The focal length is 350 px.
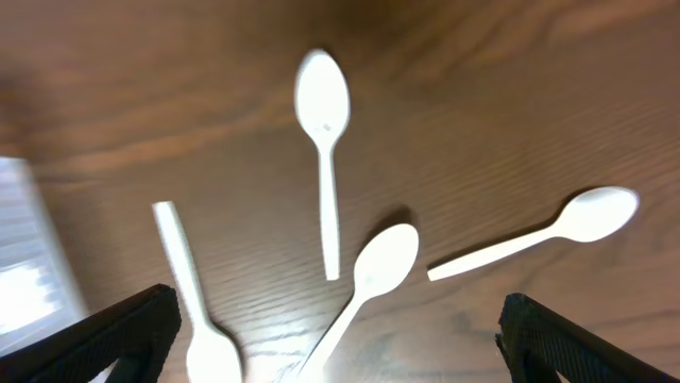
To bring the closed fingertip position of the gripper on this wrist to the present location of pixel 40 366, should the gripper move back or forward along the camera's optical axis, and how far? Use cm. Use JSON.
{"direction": "back", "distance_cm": 3.6}

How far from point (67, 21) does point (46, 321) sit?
0.225 m

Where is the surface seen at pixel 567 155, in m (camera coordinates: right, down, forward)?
(0.175, -0.026, 0.260)

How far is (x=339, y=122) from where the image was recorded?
0.260 metres

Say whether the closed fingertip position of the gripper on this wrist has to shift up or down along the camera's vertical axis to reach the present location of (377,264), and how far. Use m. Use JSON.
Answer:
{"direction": "down", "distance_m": 0.022}

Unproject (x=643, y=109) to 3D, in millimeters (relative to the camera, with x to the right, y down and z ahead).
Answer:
(230, -61, 257)

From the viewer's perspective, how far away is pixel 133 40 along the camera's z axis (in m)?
0.260

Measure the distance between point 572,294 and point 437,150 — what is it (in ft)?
0.506

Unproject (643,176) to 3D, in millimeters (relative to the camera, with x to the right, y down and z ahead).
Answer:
(233, -11, 259)

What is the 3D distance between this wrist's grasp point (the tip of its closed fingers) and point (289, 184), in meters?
0.178

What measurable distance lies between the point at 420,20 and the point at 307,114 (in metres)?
0.109

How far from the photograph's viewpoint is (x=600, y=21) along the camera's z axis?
0.253 m

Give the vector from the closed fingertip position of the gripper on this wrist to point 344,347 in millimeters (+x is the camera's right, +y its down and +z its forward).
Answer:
(6, 89, 177)

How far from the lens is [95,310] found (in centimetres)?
27.3

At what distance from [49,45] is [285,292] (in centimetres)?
26.2

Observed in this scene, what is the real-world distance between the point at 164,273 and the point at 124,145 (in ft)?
0.343

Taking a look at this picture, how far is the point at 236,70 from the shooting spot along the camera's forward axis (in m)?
0.260

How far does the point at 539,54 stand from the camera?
25.6 cm

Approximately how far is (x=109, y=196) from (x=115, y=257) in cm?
4.9

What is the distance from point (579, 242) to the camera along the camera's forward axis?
263 millimetres

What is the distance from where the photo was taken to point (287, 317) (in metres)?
0.271

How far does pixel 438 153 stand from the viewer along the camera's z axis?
0.857 feet
